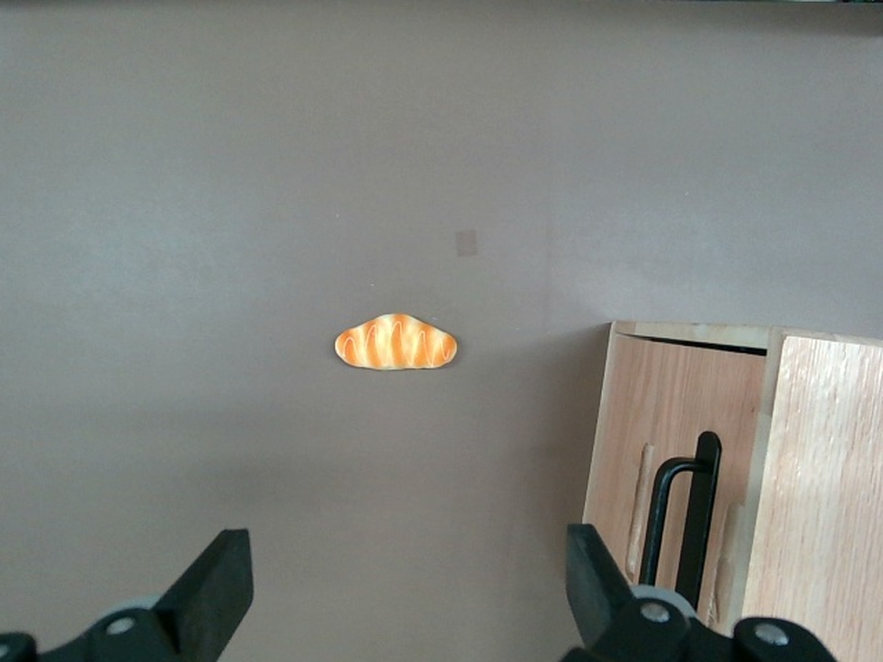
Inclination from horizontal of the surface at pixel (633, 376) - 89 degrees
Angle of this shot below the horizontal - 88 degrees
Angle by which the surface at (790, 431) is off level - 1 degree
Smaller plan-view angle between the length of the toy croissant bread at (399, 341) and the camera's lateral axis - 0 degrees
